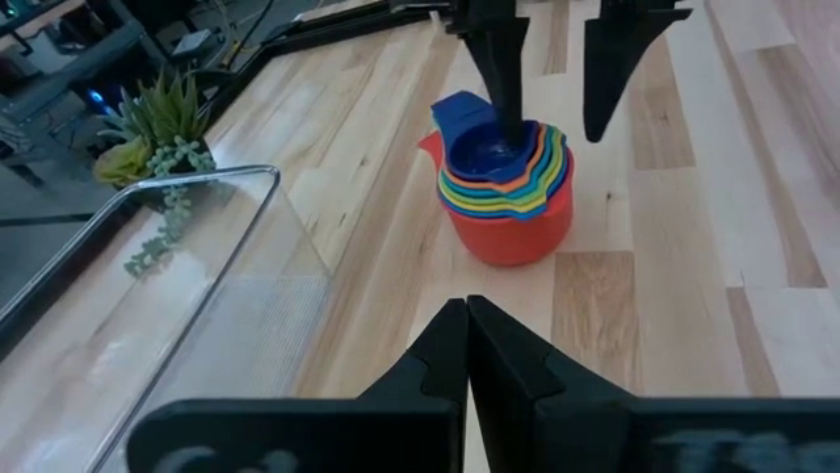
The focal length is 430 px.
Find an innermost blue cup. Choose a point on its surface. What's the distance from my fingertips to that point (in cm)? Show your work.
Where the fingertips would meet: pixel (463, 315), depth ~ 11.0 cm
Innermost blue cup: pixel (482, 159), depth ~ 26.2 cm
Forward = object depth - fingertip depth = 26.2 - 11.0 = 15.2 cm
Right of the fingertips ~ 2.6 cm
Down from the fingertips ~ -6.9 cm
Total distance = sqrt(forward**2 + right**2 + down**2) = sqrt(15.2**2 + 2.6**2 + (-6.9)**2) = 16.9 cm
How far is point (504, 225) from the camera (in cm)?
24.2
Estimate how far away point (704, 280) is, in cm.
23.1
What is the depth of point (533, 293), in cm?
25.9
